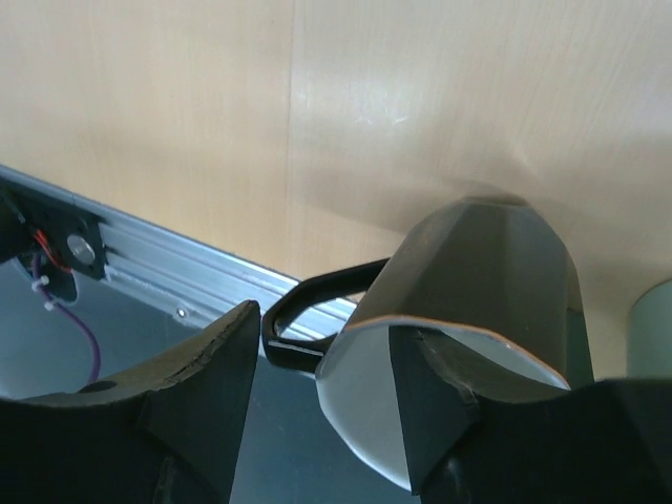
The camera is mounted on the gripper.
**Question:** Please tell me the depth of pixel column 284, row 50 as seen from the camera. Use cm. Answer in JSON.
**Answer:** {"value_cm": 20.7}

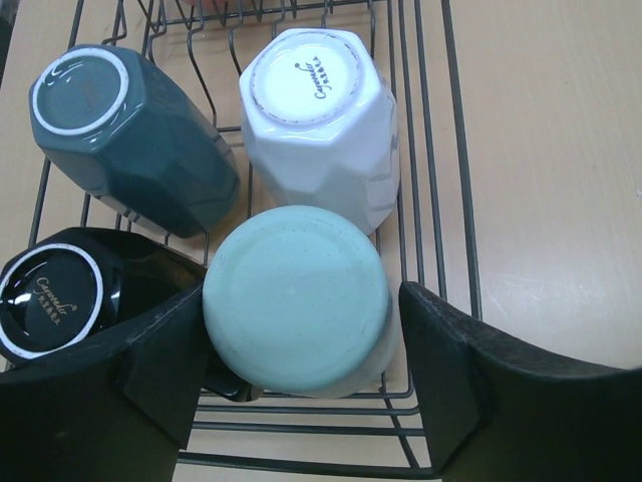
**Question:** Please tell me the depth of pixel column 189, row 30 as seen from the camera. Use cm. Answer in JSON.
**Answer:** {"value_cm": 35.4}

